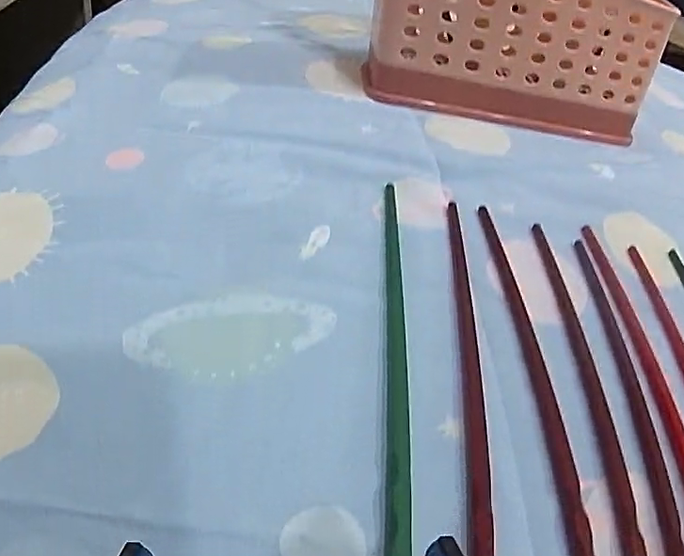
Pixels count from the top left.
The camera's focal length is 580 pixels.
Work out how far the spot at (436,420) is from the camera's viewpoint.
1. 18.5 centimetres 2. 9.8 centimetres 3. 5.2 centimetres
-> 1.
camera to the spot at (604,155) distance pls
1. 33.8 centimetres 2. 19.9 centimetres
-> 1.
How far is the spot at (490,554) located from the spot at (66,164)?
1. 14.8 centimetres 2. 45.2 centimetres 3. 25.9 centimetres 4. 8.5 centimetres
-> 3.
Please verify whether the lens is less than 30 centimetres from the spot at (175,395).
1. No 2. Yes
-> 2.
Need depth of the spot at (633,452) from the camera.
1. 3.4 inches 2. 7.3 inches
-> 2.
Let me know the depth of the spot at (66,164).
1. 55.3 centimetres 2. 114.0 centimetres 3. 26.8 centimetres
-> 3.
